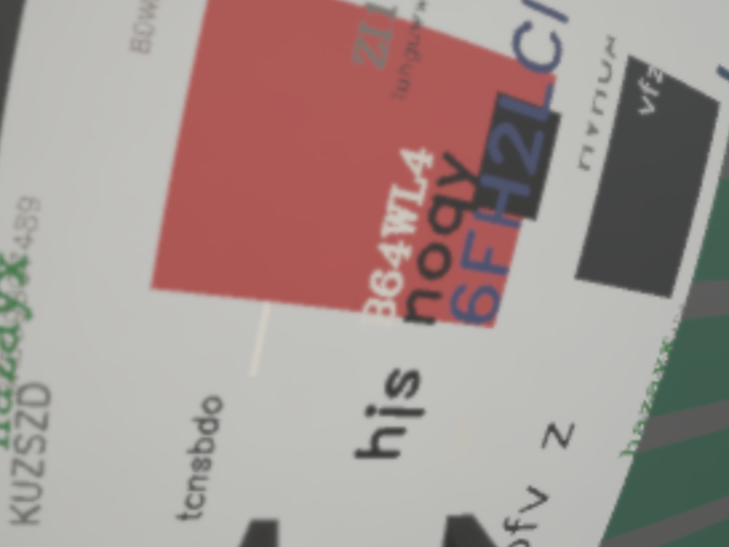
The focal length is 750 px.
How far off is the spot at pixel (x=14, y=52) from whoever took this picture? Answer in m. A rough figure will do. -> 0.09
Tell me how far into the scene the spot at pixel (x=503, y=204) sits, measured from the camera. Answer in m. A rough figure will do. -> 0.13
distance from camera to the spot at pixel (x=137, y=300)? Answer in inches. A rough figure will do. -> 4
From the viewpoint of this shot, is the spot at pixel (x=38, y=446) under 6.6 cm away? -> No
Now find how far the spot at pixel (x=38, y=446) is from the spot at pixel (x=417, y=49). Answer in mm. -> 86
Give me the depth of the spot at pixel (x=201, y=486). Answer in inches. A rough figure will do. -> 5
